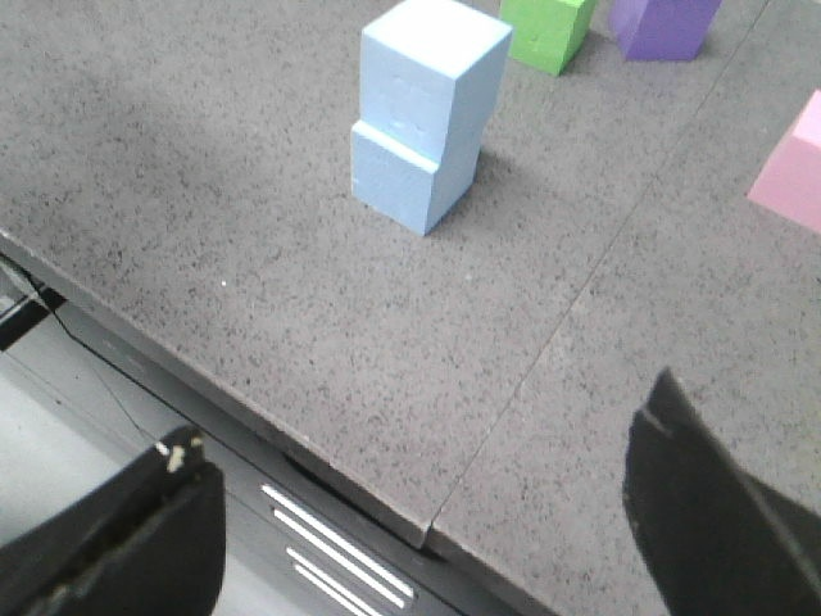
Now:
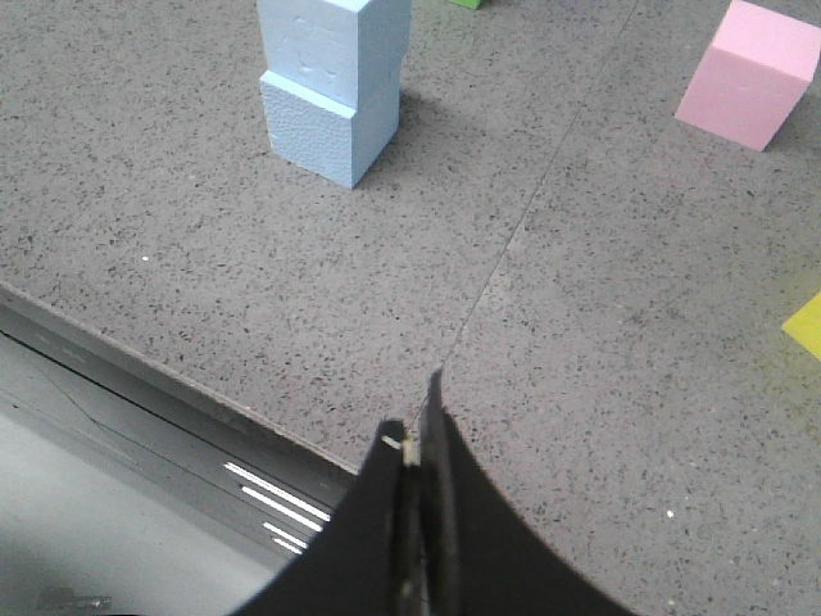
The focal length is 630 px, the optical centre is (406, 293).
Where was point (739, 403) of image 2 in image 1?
[797, 492]
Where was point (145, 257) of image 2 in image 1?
[224, 282]
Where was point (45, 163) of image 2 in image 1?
[140, 184]
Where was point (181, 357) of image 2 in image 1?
[248, 381]
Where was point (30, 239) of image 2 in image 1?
[119, 254]
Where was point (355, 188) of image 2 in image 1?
[427, 235]
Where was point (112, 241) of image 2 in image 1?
[194, 264]
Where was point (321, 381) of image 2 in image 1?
[378, 420]
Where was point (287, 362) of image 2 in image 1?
[348, 398]
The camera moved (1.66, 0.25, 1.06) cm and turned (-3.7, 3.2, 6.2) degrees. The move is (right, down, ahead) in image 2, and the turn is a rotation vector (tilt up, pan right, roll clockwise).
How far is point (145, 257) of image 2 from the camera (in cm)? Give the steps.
In image 1: (224, 282)
Lens distortion: small
Without the rotation = (224, 282) rotated by (3.7, -3.2, -6.2) degrees = (182, 263)
Shift in x = 182 - 145 = 37 px
Pixels from centre = 182 - 406 = -224 px
Depth = (focal length * move right - pixels from centre * move ahead) / shift = (630 * 1.66 - (-224) * 1.06) / 37 = (1045.8 - (-237.44)) / 37 = 1283.24 / 37 = 34.7 cm
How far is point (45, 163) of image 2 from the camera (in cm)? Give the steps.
In image 1: (140, 184)
Lens distortion: small
Without the rotation = (140, 184) rotated by (3.7, -3.2, -6.2) degrees = (81, 171)
Shift in x = 81 - 45 = 36 px
Pixels from centre = 81 - 406 = -325 px
Depth = (focal length * move right - pixels from centre * move ahead) / shift = (630 * 1.66 - (-325) * 1.06) / 36 = (1045.8 - (-344.5)) / 36 = 1390.3 / 36 = 38.6 cm
